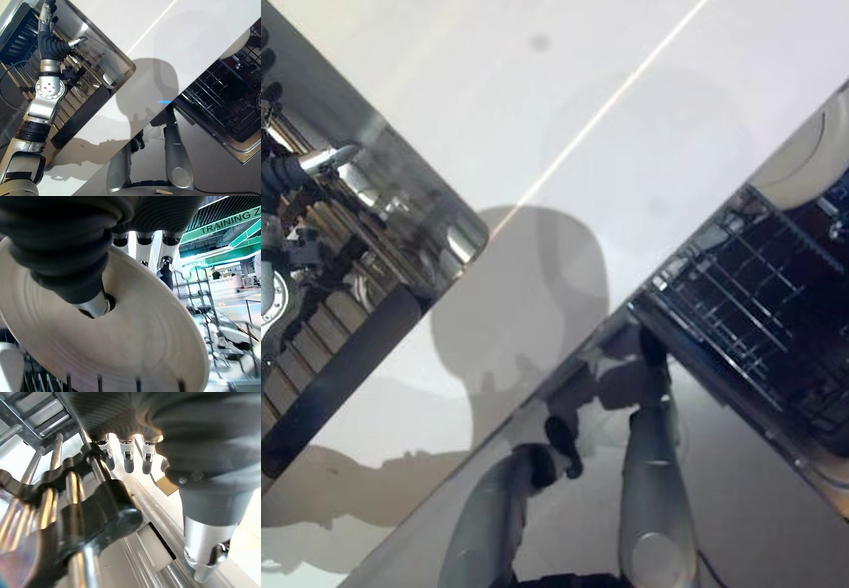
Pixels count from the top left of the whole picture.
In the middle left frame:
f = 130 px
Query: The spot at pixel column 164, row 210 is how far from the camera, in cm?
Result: 7.0 centimeters, roughly.
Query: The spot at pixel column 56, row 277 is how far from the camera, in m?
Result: Looks like 0.060 meters.
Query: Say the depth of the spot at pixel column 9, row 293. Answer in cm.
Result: It's about 13.5 centimeters away.
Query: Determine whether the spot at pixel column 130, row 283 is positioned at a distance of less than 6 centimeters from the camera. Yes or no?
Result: no
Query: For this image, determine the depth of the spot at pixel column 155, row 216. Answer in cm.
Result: That's 7.3 centimeters.
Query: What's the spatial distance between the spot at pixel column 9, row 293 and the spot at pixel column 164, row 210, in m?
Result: I get 0.161 meters.
